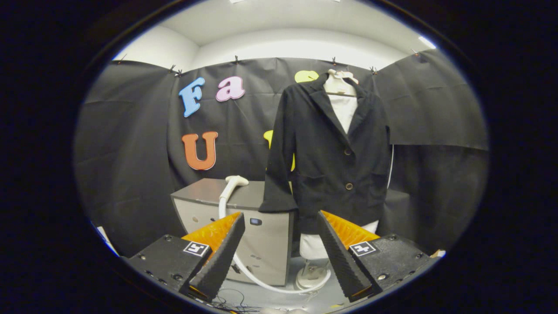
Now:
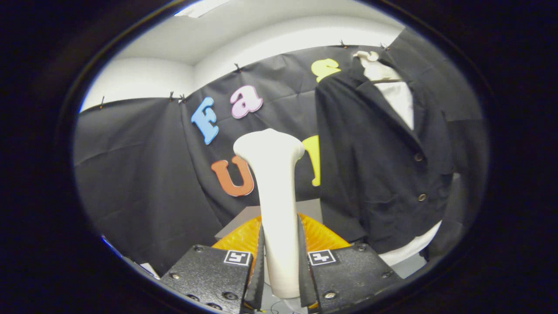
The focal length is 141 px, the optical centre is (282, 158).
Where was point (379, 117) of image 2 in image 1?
[321, 118]
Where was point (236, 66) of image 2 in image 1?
[235, 58]
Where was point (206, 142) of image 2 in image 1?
[185, 115]
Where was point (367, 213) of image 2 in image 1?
[298, 187]
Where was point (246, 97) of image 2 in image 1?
[233, 85]
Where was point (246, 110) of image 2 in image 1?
[229, 97]
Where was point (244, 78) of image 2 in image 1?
[238, 69]
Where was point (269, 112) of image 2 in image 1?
[246, 102]
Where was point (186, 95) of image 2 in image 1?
[183, 71]
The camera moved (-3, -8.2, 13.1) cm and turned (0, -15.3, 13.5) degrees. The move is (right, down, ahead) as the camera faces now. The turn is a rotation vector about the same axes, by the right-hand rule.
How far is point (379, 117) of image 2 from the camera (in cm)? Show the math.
In image 1: (321, 118)
Lens distortion: too large to triangulate
Depth: about 25.9 cm
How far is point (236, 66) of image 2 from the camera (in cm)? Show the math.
In image 1: (235, 58)
Lens distortion: too large to triangulate
Depth: about 70.2 cm
